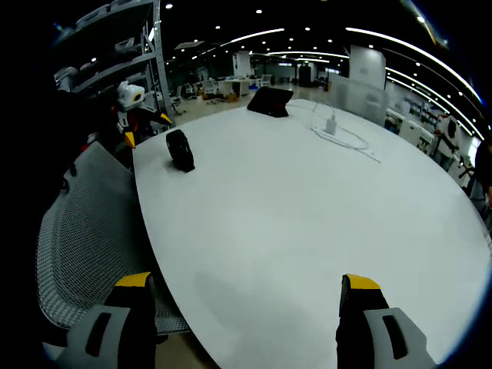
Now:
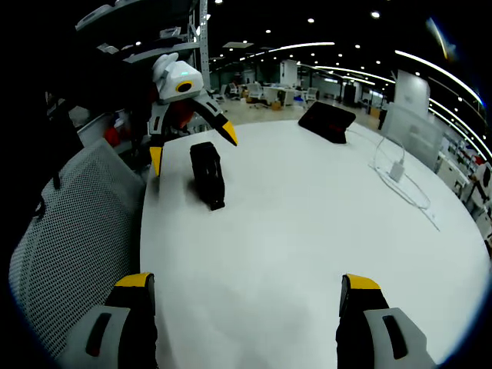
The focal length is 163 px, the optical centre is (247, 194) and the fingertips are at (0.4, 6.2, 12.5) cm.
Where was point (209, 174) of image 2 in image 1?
[182, 147]
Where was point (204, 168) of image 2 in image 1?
[178, 144]
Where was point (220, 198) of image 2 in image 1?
[191, 164]
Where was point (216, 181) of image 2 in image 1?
[187, 154]
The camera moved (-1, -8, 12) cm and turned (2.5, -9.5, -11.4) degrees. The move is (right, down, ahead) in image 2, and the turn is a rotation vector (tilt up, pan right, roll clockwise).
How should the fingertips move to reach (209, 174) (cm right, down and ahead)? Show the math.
In image 1: (182, 147)
Lens distortion: too large to triangulate
Depth by eye ≈ 24.6 cm
Right of the camera ≈ -5.9 cm
Down from the camera ≈ -3.2 cm
Offset = (right, down, depth) - fingertips = (-5.9, -3.2, 24.6) - (0.4, 6.2, 12.5) = (-6.3, -9.4, 12.1) cm
Between the fingers? no
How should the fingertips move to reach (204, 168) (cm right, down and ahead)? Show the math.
In image 1: (178, 144)
Lens distortion: too large to triangulate
Depth by eye ≈ 24.6 cm
Right of the camera ≈ -6.7 cm
Down from the camera ≈ -4.1 cm
Offset = (right, down, depth) - fingertips = (-6.7, -4.1, 24.6) - (0.4, 6.2, 12.5) = (-7.1, -10.3, 12.1) cm
Between the fingers? no
